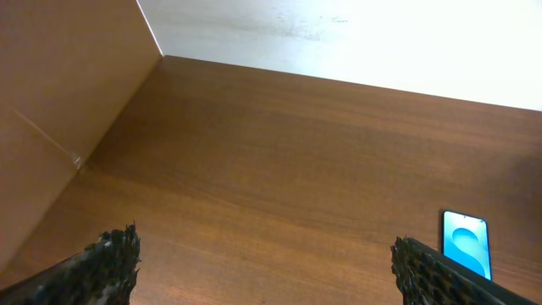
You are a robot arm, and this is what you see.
the point at 464,195 distance from lens: 55.5 cm
the point at 415,220 depth: 53.1 cm
depth at the point at 262,29: 69.1 cm
the point at 500,280 z-depth: 46.7 cm
farther from camera (the point at 346,248 vs the point at 214,58): The point at 214,58
